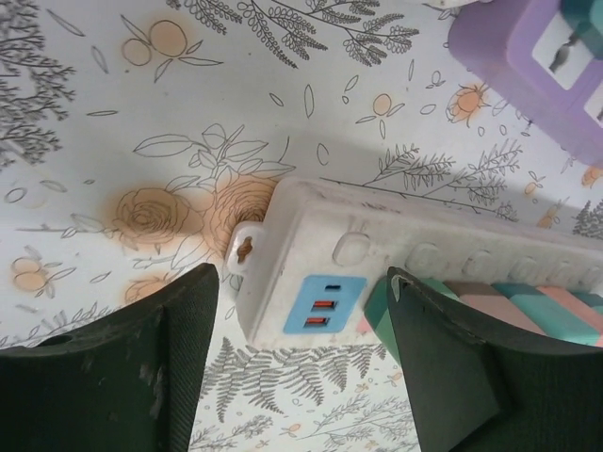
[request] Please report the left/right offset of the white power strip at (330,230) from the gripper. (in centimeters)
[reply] right: 1.1
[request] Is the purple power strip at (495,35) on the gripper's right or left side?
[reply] right
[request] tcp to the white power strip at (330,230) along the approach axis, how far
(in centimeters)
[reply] 1.2
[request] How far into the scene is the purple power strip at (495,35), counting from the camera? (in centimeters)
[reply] 13.7
